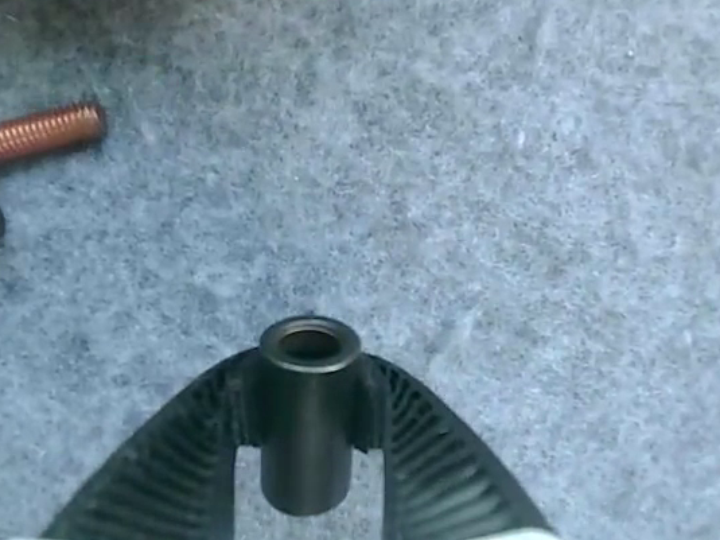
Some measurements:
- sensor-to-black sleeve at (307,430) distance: 0.114 metres
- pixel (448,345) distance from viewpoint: 0.149 metres
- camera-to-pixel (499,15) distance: 0.144 metres
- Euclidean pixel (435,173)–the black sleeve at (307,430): 0.071 metres
